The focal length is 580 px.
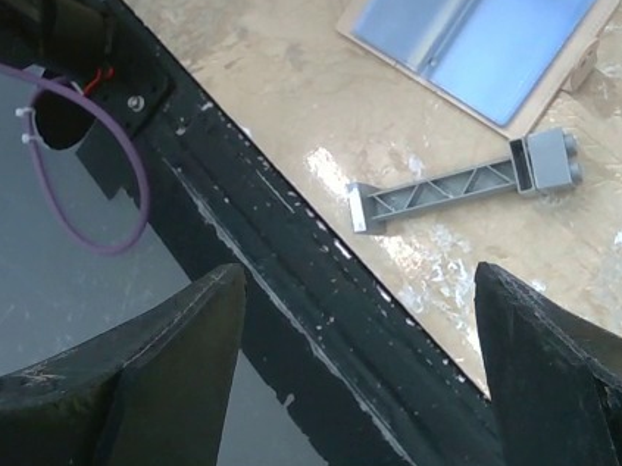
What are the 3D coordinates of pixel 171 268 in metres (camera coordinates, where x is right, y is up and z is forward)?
(-0.110, -0.027, 0.471)

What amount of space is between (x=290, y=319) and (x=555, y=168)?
0.680ft

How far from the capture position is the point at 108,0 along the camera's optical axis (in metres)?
0.531

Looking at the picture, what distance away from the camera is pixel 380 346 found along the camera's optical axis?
1.250 feet

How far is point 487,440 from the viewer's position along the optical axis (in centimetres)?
34.2

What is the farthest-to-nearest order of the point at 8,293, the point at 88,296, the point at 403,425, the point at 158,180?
the point at 8,293, the point at 88,296, the point at 158,180, the point at 403,425

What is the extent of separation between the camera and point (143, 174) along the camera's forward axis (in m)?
0.481

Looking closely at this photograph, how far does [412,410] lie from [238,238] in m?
0.177

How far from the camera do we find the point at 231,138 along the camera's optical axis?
17.81 inches

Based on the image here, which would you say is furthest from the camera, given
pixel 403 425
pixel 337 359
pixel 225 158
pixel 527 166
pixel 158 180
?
pixel 158 180

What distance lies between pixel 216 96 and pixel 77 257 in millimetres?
195

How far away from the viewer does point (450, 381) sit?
0.355m

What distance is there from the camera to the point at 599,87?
1.046 feet

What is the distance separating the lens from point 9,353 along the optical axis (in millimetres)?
568

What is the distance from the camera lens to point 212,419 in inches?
4.88

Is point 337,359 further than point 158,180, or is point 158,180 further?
point 158,180

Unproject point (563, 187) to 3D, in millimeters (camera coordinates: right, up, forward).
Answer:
(140, 25, 308)

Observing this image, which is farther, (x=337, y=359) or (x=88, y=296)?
(x=88, y=296)

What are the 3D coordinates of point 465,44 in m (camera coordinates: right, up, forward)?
(0.097, 0.118, 0.352)

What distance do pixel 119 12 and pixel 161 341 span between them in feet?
1.636

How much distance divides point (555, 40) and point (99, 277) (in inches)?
15.89

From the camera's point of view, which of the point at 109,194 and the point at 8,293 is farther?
the point at 8,293

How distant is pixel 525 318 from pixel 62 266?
1.663 ft
